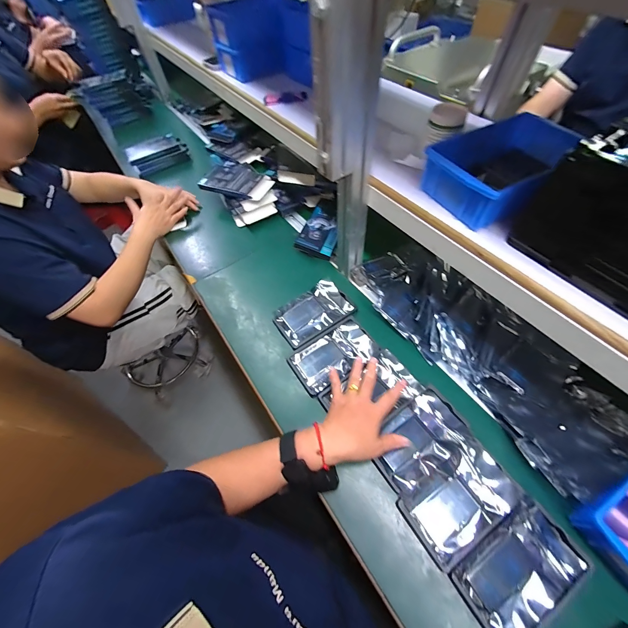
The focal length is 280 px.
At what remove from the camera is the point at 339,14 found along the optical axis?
29.0 centimetres

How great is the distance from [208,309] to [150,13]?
1158mm

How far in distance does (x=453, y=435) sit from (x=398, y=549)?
0.178 meters

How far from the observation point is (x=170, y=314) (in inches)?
36.44

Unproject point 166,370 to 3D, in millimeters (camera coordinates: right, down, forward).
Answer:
(-670, 257, 1293)

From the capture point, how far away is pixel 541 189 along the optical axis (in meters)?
0.319

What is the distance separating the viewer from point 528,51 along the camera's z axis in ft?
1.588

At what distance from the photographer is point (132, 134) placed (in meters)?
1.160

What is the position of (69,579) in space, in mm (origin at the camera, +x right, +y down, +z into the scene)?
(-136, 148, 158)

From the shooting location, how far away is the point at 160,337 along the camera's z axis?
0.929 m

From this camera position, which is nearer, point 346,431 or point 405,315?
point 346,431

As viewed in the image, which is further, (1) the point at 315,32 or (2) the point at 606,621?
(2) the point at 606,621

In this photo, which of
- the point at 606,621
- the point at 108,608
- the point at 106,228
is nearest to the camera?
the point at 108,608

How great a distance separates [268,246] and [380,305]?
34.4 centimetres

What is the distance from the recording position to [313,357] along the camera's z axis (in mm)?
548

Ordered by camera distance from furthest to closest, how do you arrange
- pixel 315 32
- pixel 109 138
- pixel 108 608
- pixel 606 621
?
pixel 109 138 → pixel 606 621 → pixel 315 32 → pixel 108 608

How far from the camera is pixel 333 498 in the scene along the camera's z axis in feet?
1.417

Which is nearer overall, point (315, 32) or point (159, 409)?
point (315, 32)

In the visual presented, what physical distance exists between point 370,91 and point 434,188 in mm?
156

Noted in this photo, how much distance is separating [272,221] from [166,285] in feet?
1.353

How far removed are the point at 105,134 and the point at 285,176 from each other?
3.020 ft

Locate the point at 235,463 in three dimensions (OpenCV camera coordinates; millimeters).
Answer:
(-106, 201, 381)

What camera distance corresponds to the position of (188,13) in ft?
3.345
